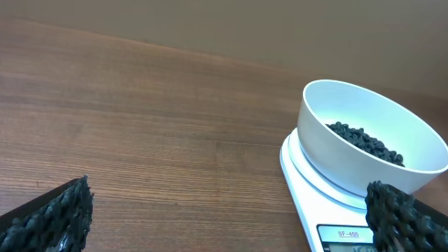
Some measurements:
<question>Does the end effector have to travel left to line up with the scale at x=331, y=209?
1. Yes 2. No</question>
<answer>2. No</answer>
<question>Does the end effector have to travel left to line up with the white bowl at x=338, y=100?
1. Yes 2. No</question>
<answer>2. No</answer>
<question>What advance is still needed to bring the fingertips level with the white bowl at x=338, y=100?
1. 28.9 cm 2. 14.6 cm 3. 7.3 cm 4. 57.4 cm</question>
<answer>1. 28.9 cm</answer>
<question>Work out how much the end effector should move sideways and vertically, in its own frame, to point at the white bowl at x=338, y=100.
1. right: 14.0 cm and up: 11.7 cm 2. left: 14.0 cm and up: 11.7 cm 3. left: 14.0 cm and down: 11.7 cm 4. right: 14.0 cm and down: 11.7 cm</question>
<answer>4. right: 14.0 cm and down: 11.7 cm</answer>
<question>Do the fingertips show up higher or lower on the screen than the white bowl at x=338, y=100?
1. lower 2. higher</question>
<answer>1. lower</answer>
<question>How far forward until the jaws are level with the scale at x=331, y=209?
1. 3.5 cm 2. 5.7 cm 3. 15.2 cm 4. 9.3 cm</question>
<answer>3. 15.2 cm</answer>
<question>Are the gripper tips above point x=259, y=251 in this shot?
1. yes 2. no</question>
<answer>1. yes</answer>
